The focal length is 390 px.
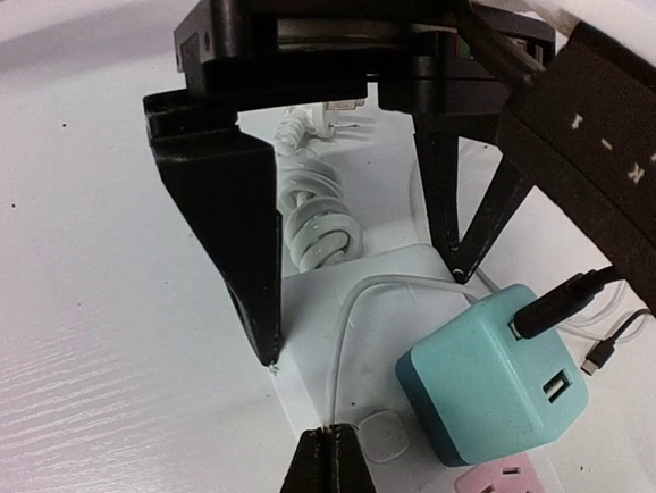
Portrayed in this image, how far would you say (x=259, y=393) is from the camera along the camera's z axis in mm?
143

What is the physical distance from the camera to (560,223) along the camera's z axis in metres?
0.223

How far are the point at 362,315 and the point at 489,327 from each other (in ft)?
0.174

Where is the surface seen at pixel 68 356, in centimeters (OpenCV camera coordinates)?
(-10.9, 4.6, 13.4)

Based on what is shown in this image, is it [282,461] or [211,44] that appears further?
[282,461]

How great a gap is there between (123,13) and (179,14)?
0.192 feet

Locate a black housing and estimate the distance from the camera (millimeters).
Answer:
(621, 167), 36 millimeters

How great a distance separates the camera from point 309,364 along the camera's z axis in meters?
0.119

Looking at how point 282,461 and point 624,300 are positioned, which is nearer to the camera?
point 282,461

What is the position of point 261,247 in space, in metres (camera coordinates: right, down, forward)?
(-0.014, 0.000, 0.083)

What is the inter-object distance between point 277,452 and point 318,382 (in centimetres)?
4.2

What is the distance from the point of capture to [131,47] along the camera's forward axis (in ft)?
0.823

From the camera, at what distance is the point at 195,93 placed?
78 mm

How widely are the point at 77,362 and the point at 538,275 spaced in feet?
0.765

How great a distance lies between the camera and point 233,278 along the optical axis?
0.085 meters

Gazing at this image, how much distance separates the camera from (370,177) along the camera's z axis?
0.697 feet

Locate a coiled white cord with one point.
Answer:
[316,230]

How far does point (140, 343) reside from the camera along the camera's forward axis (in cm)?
14.4

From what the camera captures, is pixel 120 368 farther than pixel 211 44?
Yes
